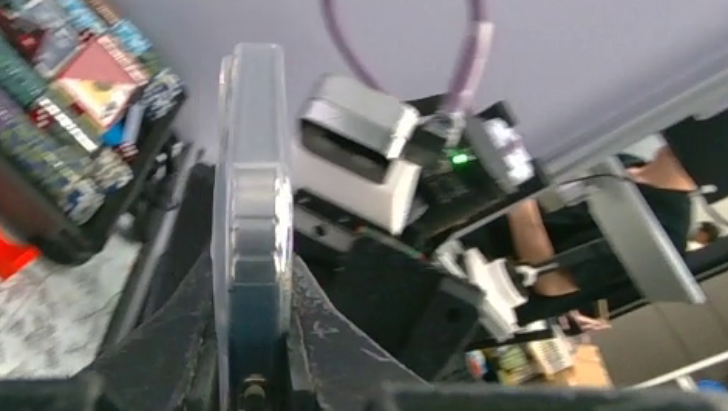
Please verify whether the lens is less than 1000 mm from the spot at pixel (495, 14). Yep
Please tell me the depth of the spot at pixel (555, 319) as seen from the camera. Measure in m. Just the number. 1.742
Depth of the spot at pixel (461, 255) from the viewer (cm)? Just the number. 154.7
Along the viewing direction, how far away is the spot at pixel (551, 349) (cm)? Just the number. 325.2
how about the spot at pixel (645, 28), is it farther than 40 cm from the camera Yep
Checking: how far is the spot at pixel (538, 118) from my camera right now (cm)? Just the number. 85.6
